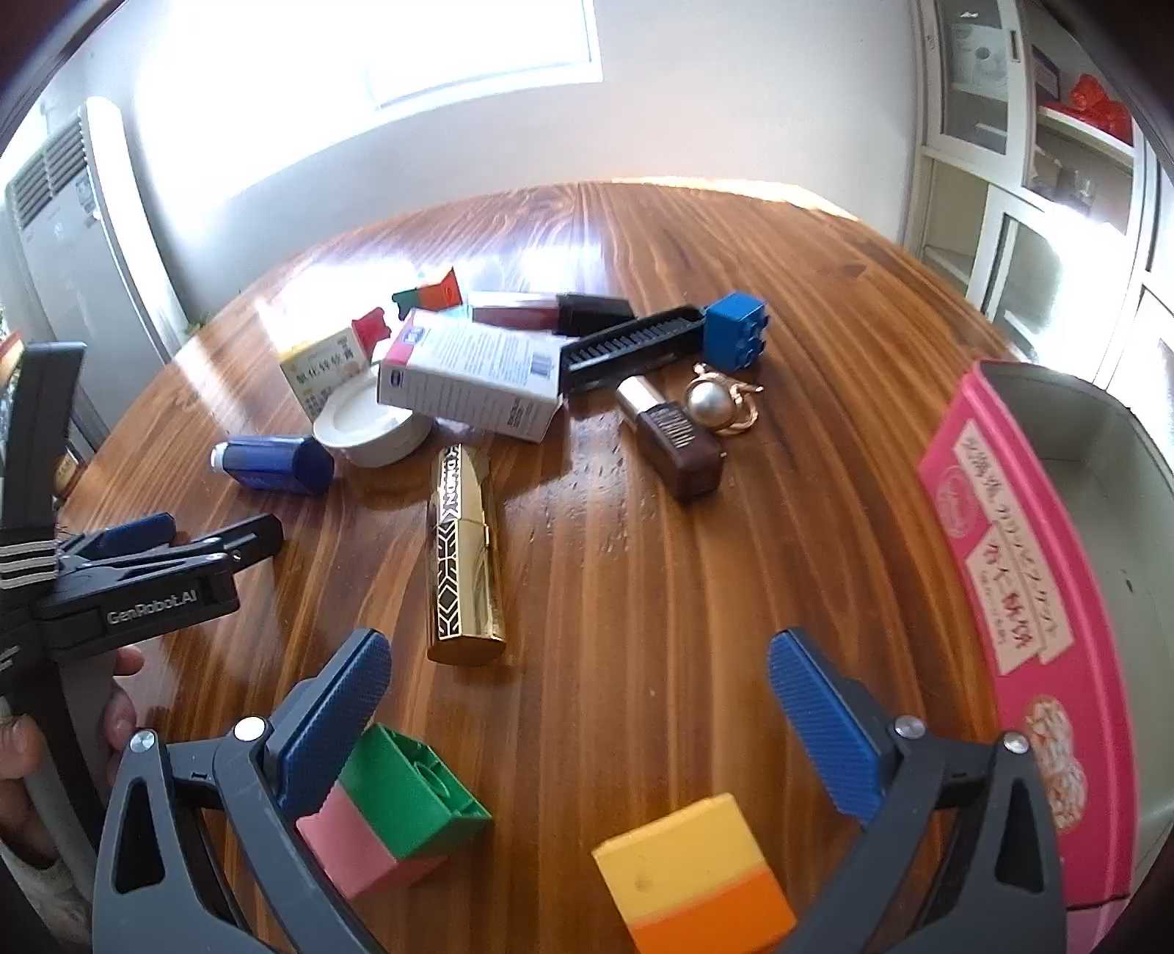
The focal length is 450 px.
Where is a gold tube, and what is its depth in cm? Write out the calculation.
Location: (462, 561)
Edges: (428, 554), (494, 555)
Span in the image = sqrt((494 - 428)^2 + (555 - 554)^2) = 66 px
Real span: about 2.1 cm
Depth = focal length * real span / span in the image = 450 * 2.1 / 66 = 14.3 cm
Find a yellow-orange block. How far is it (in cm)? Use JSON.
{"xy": [690, 882], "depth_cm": 6.4}
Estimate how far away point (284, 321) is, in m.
0.378
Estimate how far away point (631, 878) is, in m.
0.067
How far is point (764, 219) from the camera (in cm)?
42.0
